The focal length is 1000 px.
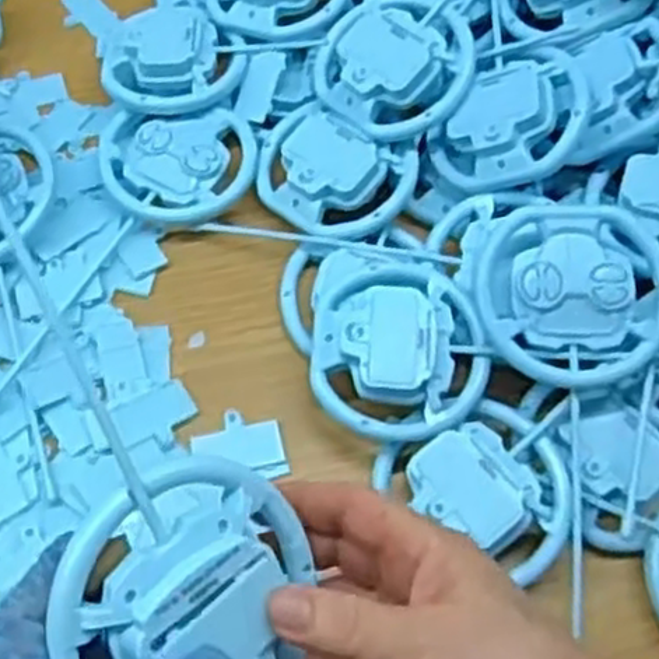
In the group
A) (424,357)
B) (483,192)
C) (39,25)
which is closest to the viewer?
(424,357)

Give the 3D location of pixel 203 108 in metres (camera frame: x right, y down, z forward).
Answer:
(-0.087, -0.154, 0.680)

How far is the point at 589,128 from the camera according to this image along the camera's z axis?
24.69 inches

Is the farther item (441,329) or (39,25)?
(39,25)

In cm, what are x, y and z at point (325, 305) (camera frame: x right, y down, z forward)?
(-0.3, -1.6, 61.1)

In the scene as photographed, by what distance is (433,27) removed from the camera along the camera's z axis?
0.649 metres

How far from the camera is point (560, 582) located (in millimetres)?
578

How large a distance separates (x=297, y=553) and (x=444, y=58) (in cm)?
36.1

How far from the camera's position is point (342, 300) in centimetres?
61.1

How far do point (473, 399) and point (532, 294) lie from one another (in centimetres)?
6.8

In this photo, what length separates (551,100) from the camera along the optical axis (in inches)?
24.56

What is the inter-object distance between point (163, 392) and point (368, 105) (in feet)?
0.732

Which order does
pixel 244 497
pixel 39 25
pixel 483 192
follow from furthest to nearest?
pixel 39 25 > pixel 483 192 > pixel 244 497

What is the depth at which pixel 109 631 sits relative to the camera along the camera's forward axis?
353 millimetres

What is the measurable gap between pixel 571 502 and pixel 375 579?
20.3cm

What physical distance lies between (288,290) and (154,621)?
1.043 ft

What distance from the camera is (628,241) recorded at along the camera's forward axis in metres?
0.586

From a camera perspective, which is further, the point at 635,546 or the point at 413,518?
the point at 635,546

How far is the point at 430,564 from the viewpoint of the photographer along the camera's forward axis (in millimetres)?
373

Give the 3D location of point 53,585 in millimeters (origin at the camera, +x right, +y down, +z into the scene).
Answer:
(-95, 87, 352)

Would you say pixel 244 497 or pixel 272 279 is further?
pixel 272 279

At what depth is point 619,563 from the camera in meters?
0.605

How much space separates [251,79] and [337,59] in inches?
2.84
